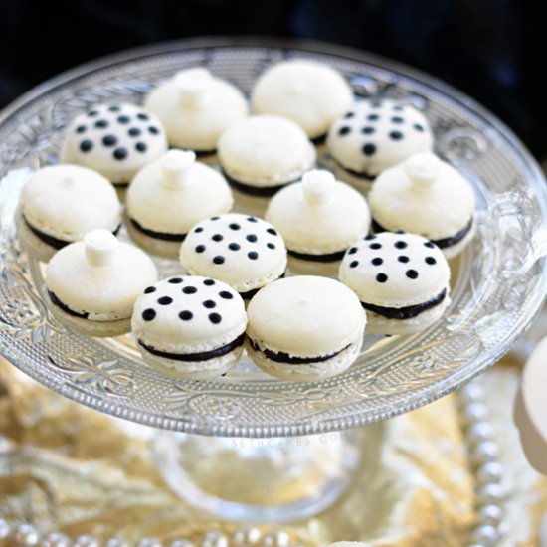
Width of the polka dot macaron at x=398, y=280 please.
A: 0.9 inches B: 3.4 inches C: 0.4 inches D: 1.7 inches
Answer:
D
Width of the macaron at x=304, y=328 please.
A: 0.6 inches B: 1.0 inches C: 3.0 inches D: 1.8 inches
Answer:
D
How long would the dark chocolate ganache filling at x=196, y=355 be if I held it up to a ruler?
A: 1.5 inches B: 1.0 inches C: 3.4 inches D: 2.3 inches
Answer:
A
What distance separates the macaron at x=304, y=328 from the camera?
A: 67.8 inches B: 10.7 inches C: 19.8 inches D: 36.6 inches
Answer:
C
